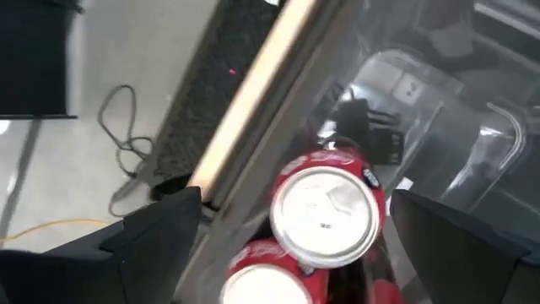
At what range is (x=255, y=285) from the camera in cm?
15.7

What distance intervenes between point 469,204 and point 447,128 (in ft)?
0.23

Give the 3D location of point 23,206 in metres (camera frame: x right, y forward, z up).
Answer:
(-1.466, 1.589, -0.305)

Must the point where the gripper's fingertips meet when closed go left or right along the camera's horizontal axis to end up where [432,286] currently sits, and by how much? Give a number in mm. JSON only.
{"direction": "right", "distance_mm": 39}

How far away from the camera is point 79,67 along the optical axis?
52.91 inches

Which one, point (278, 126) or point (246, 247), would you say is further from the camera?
point (278, 126)

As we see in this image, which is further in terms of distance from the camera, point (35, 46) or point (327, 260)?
point (35, 46)

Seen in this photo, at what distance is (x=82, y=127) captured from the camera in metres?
1.40

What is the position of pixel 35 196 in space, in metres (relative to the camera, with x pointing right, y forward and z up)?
(-1.366, 1.553, -0.240)

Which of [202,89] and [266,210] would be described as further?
[202,89]

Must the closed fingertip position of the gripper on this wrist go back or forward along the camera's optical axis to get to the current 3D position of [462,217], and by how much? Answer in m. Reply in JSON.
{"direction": "back", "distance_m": 0.030}

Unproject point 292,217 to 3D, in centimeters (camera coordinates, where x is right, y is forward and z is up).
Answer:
(1.0, 14.6, -3.3)

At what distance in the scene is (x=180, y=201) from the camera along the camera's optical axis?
8.9 cm

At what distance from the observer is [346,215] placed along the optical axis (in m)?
0.14

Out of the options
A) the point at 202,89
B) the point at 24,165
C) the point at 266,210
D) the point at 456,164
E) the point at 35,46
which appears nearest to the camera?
the point at 456,164

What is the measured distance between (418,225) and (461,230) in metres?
0.02

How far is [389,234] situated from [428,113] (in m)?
0.12

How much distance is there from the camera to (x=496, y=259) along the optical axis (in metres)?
0.06

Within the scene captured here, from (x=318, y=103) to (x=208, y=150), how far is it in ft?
0.40

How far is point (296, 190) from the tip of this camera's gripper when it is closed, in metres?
0.03

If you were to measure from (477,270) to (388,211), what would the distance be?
0.20m

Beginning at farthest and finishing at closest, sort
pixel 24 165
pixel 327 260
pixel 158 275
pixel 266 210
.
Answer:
pixel 24 165, pixel 266 210, pixel 327 260, pixel 158 275

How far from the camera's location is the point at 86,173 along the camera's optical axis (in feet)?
4.69

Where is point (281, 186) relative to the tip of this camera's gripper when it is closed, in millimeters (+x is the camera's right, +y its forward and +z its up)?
(-5, 39, 2)

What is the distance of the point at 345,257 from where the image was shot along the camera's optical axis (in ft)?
0.47

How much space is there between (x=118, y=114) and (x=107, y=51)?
0.30 m

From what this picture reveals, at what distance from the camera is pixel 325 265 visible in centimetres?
14.6
